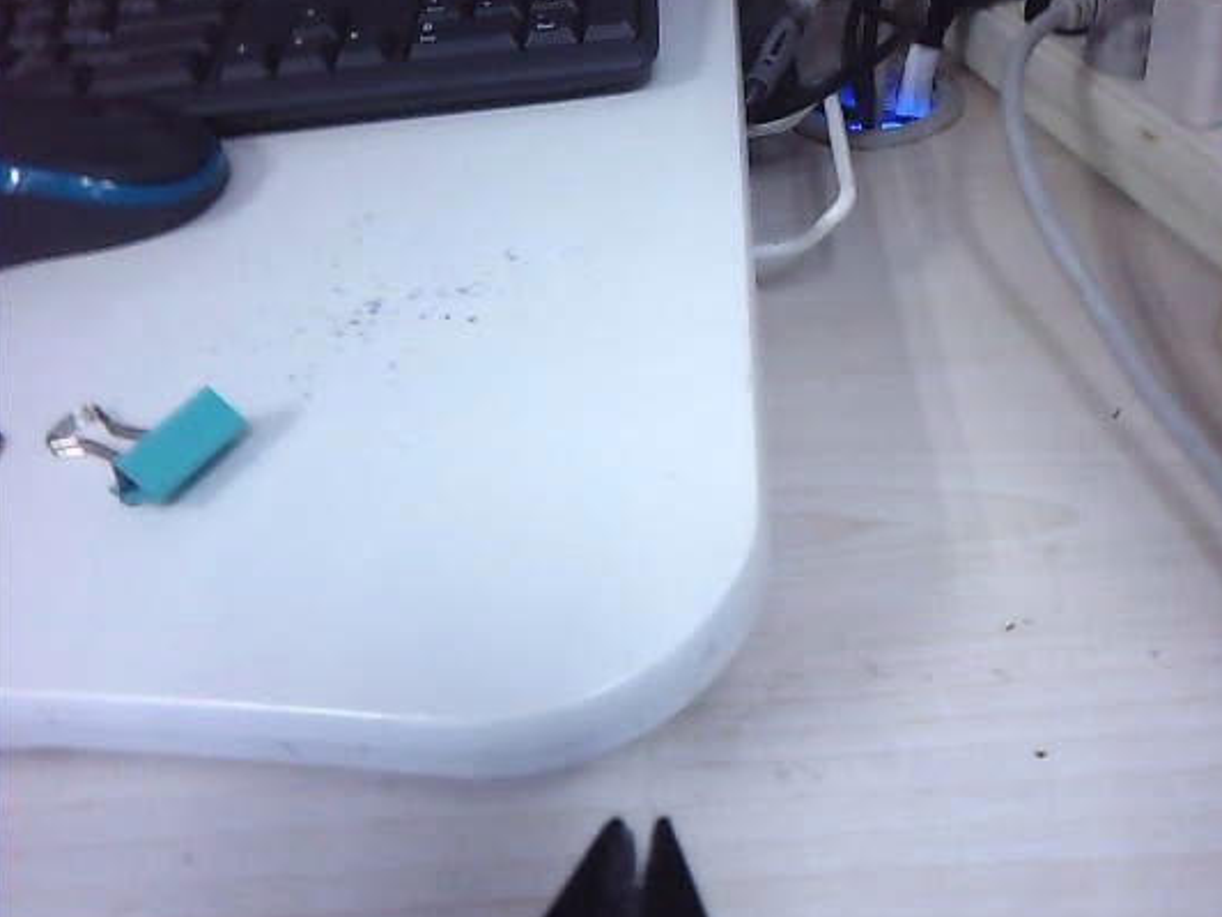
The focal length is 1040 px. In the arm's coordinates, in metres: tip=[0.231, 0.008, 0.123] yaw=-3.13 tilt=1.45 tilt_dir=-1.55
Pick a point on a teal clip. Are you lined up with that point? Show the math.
Teal clip: at (187, 442)
Going straight down, the gripper lands: below the picture
Error right in the picture ≈ -0.115 m
Error up in the picture ≈ 0.117 m
Picture right, in the arm's axes = (cos(yaw), sin(yaw)) = (cos(-3.13), sin(-3.13)) = (-1.000, -0.012)
Picture up, in the arm's axes = (-sin(yaw), cos(yaw)) = (0.012, -1.000)
Move = error right × picture right + error up × picture up = -0.115 × (-1.000, -0.012) + 0.117 × (0.012, -1.000) = (0.116, -0.116) m
Goal = tip + move = (0.231, 0.008) + (0.116, -0.116) = (0.347, -0.108) m
Length of the move = √(0.116² + (-0.116)²) = 0.164 m
Lined up (within 0.02 m)? 0.164 ≥ 0.02, so no
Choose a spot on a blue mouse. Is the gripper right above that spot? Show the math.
Blue mouse: at (95, 175)
Going straight down, the gripper lands: below the picture
Error right in the picture ≈ -0.179 m
Error up in the picture ≈ 0.218 m
Picture right, in the arm's axes = (cos(yaw), sin(yaw)) = (cos(-3.13), sin(-3.13)) = (-1.000, -0.012)
Picture up, in the arm's axes = (-sin(yaw), cos(yaw)) = (0.012, -1.000)
Move = error right × picture right + error up × picture up = -0.179 × (-1.000, -0.012) + 0.218 × (0.012, -1.000) = (0.182, -0.216) m
Goal = tip + move = (0.231, 0.008) + (0.182, -0.216) = (0.413, -0.208) m
Length of the move = √(0.182² + (-0.216)²) = 0.282 m
Lined up (within 0.02 m)? 0.282 ≥ 0.02, so no
